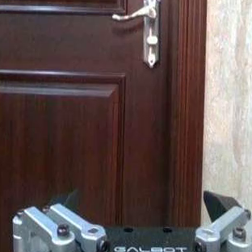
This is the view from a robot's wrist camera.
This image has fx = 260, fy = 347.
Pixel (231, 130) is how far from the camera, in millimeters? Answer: Around 622 millimeters.
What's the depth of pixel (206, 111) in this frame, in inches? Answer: Around 24.5 inches.
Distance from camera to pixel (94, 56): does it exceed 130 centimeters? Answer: Nope.
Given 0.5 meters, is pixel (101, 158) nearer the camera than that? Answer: Nope.
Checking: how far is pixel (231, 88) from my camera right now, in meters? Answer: Around 0.618 meters.
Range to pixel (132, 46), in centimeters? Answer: Around 72.1 centimeters.
